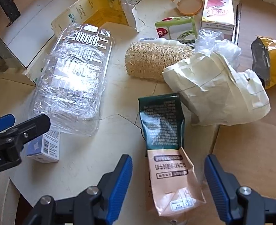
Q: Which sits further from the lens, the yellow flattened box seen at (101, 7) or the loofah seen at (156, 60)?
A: The yellow flattened box.
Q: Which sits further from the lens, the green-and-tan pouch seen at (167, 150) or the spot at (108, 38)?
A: The spot at (108, 38).
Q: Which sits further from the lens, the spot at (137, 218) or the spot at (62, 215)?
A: The spot at (137, 218).
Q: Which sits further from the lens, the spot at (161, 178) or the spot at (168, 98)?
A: The spot at (168, 98).
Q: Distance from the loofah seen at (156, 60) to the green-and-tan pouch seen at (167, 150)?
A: 103 mm.
